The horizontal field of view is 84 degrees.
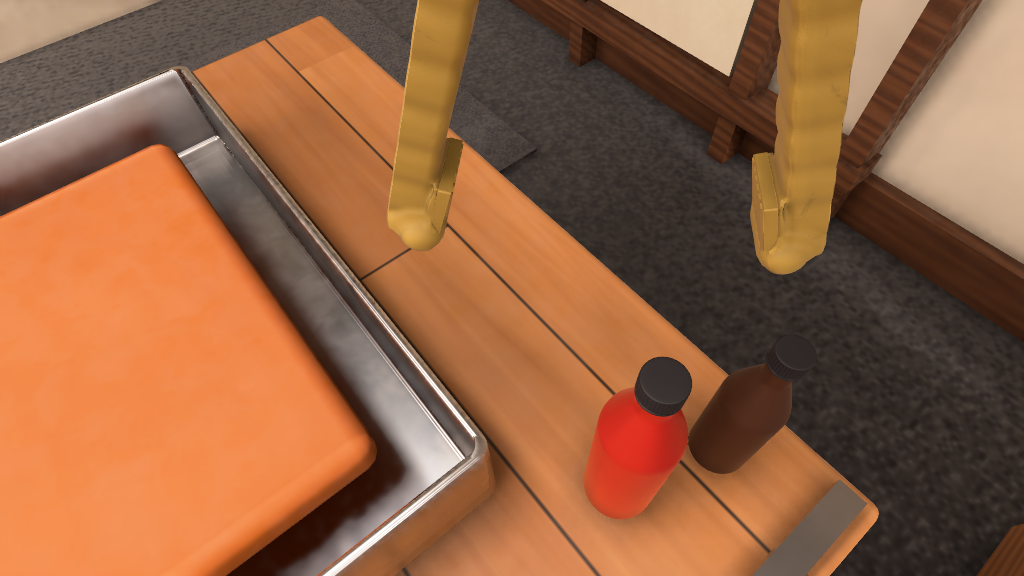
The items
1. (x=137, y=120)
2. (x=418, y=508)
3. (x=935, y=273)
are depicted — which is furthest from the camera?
(x=935, y=273)

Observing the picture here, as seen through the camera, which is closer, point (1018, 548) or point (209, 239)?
point (209, 239)

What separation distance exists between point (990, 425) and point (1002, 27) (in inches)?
39.04

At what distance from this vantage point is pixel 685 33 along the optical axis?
186.9cm

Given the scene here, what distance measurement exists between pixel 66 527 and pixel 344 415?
242mm

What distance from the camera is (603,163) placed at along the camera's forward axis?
81.86 inches

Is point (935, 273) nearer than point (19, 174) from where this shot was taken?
No

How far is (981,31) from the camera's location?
135.3 centimetres

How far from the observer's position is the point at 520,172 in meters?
2.07

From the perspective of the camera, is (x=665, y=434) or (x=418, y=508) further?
(x=418, y=508)

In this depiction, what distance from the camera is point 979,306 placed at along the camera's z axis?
5.510 feet

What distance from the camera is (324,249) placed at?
1.970 ft

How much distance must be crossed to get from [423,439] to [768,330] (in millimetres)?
1371

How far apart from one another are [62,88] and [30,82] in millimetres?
169

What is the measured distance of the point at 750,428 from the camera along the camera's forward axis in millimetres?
478

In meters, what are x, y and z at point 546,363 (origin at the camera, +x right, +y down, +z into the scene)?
(0.040, 0.088, 0.661)

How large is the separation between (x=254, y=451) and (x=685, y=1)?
6.022 feet

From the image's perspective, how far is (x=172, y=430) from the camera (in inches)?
20.77

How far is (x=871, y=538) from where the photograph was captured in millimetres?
1368

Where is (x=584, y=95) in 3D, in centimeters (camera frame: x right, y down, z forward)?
(29.1, -77.2, 228.9)

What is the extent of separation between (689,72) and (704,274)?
2.263 ft

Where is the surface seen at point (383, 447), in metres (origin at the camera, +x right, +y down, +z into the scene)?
(-0.136, 0.169, 0.606)

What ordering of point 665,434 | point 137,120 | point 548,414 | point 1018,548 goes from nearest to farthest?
point 665,434 → point 548,414 → point 137,120 → point 1018,548
